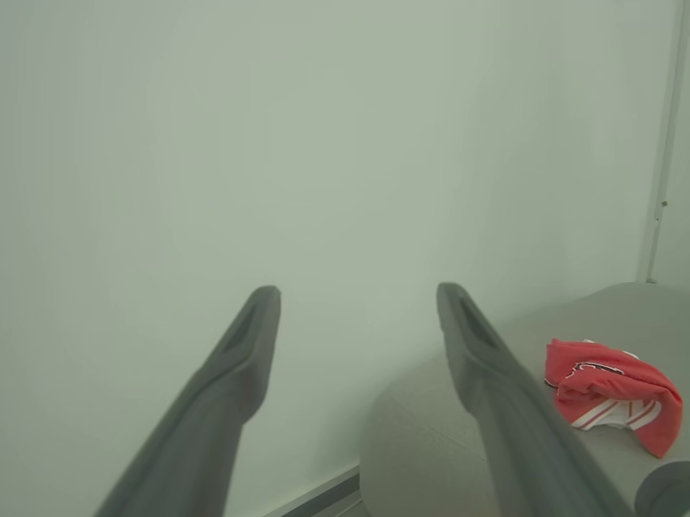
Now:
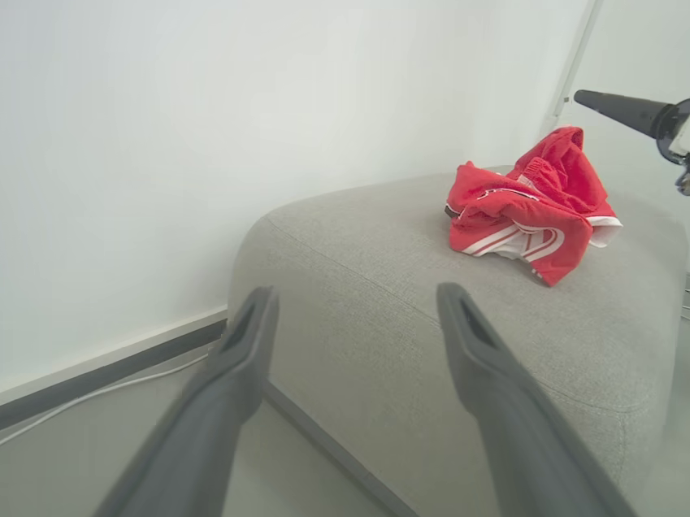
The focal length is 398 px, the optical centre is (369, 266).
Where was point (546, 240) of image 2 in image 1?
[645, 407]
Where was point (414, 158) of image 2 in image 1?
[510, 298]
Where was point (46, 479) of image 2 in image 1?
out of view
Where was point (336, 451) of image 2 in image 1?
out of view
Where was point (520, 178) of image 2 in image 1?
[607, 353]
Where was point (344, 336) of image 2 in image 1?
[468, 512]
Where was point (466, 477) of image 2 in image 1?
out of view
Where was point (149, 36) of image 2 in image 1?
[295, 273]
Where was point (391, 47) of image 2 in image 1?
[473, 222]
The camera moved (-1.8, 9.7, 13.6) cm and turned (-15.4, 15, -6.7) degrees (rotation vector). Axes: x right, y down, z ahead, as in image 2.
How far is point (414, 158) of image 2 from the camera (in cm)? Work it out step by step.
Same point in image 1: (510, 298)
Lens distortion: small
Without the rotation = (510, 298) rotated by (15.4, -15, 6.7) degrees = (403, 201)
Parallax in y = 201 - 158 = 43 px
Pixels from centre = 201 - 266 = -65 px
Depth = (focal length · move down - pixels from centre · move ahead) / parallax = (398 · 9.7 - (-65) · 13.6) / 43 = (3860.6 - (-884)) / 43 = 4744.6 / 43 = 110.3 cm
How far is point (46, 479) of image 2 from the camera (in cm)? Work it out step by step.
Same point in image 1: out of view, so can't triangulate
Depth by eye ≈ 50.2 cm
